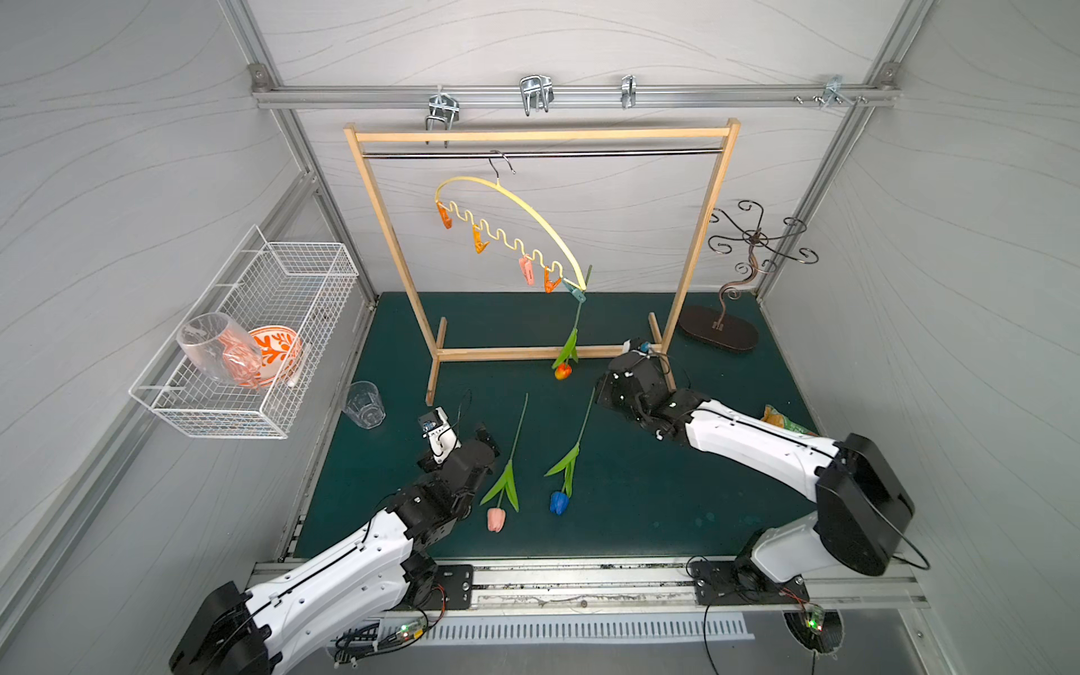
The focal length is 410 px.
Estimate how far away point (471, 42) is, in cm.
77.4
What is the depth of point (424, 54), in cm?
79.1
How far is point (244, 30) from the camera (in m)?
0.739
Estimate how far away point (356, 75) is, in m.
0.817
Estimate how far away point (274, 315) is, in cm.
76.3
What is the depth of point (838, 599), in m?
0.753
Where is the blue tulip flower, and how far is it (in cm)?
(559, 500), 82.5 cm
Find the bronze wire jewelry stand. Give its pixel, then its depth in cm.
(734, 332), 112.7 cm
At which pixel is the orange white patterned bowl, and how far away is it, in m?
(279, 347), 0.690 m
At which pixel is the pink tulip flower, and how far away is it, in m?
(496, 517), 0.809 m
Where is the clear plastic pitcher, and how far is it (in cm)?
(207, 341), 49.2 cm
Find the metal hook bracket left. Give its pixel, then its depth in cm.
(444, 107), 80.4 cm
